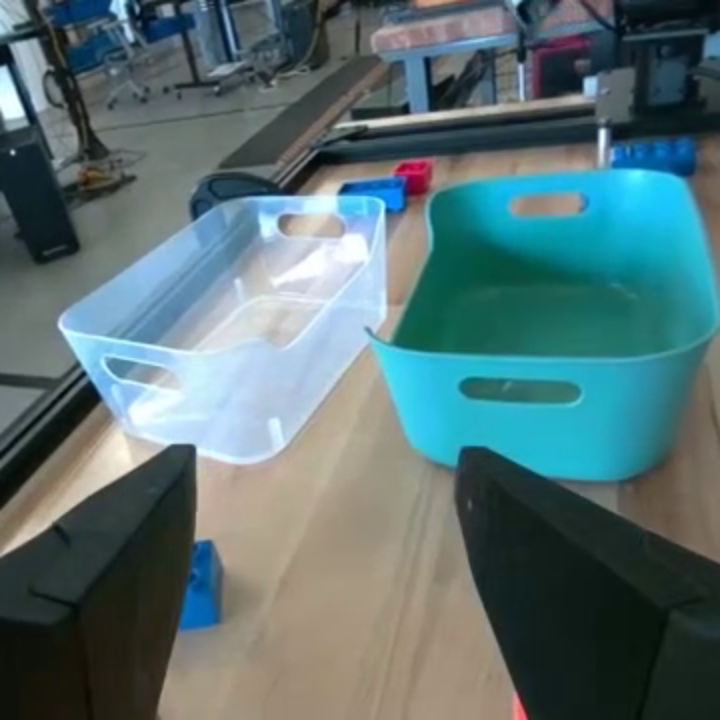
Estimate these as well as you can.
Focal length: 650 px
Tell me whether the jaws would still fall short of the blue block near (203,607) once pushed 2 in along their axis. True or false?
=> True
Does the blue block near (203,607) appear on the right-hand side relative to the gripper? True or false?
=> False
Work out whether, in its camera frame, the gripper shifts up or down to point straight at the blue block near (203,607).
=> down
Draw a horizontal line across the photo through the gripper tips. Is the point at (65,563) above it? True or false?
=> False
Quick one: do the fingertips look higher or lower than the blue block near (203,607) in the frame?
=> Higher
